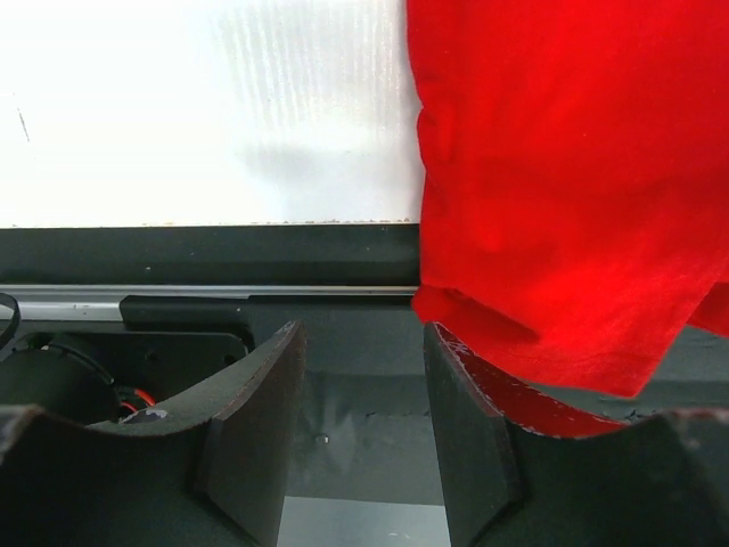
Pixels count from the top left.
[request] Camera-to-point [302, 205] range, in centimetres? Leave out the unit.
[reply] 18.9
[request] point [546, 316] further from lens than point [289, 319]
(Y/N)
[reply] N.
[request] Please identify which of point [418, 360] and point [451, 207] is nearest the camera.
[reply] point [451, 207]
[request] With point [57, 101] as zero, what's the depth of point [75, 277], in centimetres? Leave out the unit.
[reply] 4.2
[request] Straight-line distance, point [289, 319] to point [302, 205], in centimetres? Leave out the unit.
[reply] 5.6
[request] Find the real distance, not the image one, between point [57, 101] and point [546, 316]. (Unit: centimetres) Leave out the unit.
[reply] 20.9
